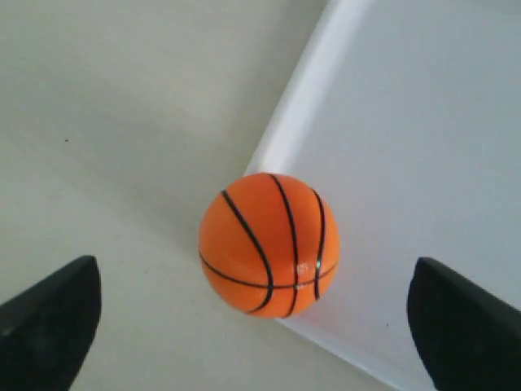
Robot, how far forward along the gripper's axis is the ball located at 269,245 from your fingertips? 2.4 cm
